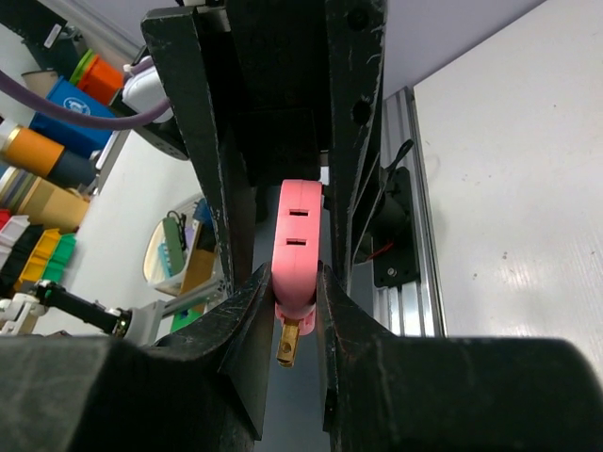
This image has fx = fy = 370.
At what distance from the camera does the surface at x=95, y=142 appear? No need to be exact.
2.6 m
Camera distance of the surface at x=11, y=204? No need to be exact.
2.1 m
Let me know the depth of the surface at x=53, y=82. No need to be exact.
2.6 m
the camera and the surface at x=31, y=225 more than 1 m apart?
yep
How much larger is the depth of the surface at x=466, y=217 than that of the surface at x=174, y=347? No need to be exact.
0.4 m
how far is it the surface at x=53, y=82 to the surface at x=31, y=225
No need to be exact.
1.2 m
